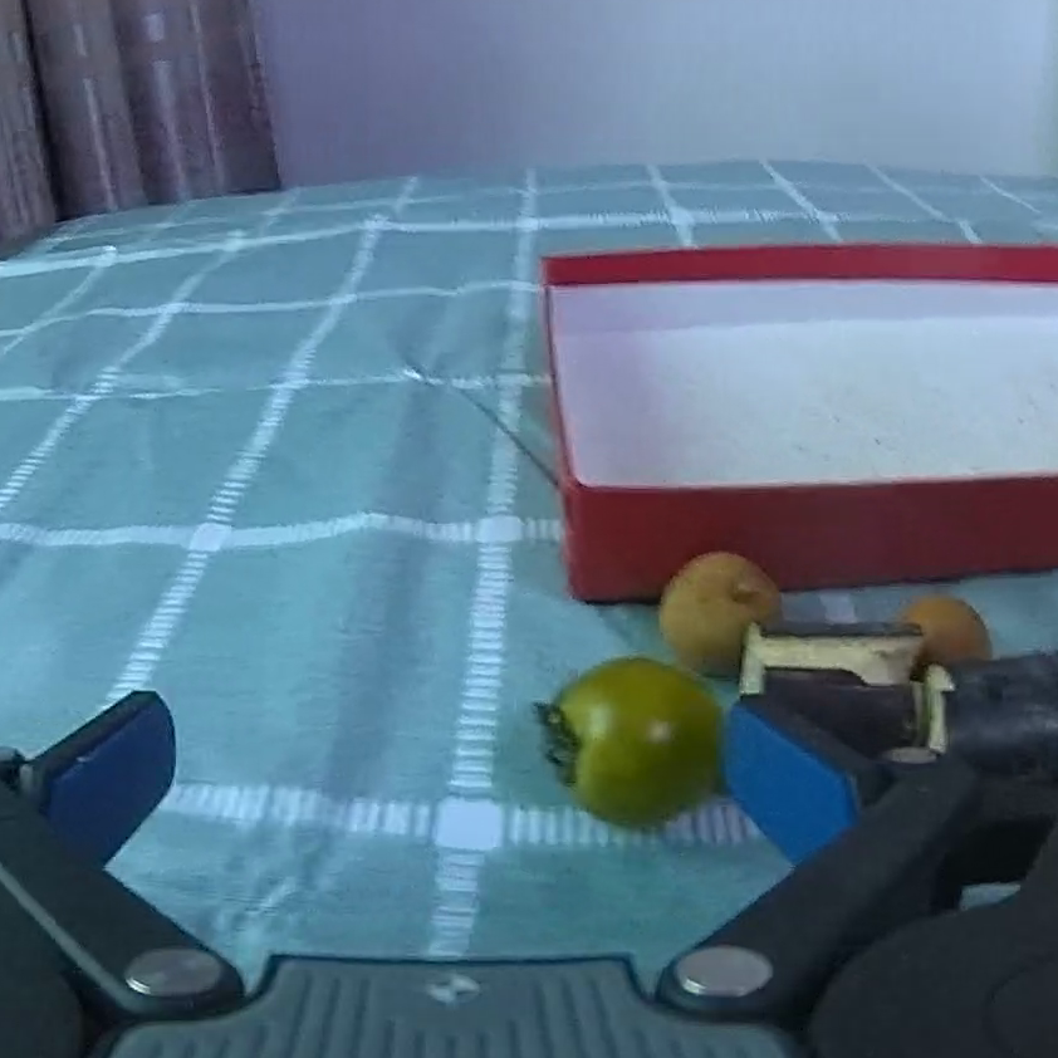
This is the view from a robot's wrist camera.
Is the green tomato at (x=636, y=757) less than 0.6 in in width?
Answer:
nope
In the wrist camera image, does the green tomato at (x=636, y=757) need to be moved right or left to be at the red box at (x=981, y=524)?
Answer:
right
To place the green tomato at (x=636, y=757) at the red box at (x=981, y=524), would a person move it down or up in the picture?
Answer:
up
